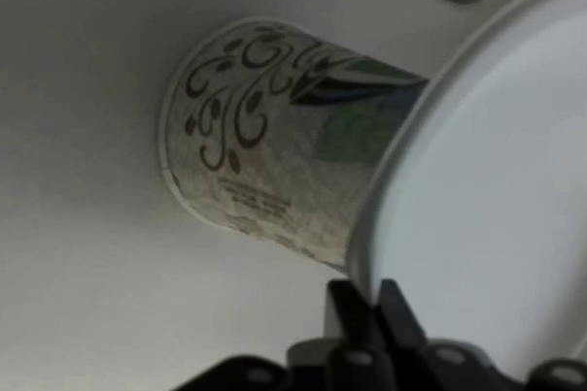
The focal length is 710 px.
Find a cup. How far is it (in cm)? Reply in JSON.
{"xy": [284, 111], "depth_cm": 21.8}
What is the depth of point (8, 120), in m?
0.237
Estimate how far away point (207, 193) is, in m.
0.258
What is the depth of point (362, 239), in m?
0.164
